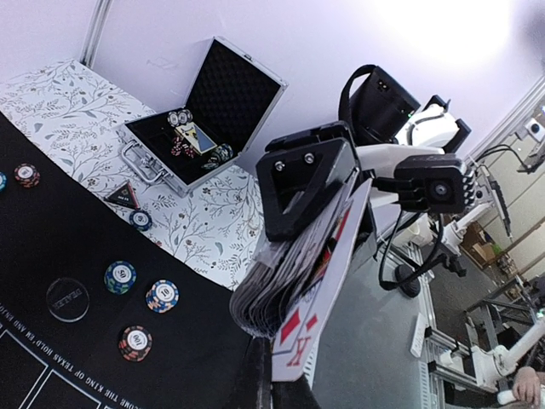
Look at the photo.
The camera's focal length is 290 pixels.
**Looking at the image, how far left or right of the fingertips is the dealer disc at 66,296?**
The left/right gap between the gripper fingers and the dealer disc at 66,296 measures 0.267 m to the left.

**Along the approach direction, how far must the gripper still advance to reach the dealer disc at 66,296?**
Ignoring sideways offset, the dealer disc at 66,296 is ahead of the fingertips along the gripper's axis by 0.157 m.

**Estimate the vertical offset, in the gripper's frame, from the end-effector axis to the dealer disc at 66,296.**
The gripper's vertical error to the dealer disc at 66,296, expressed in its own frame, is 0.156 m down.

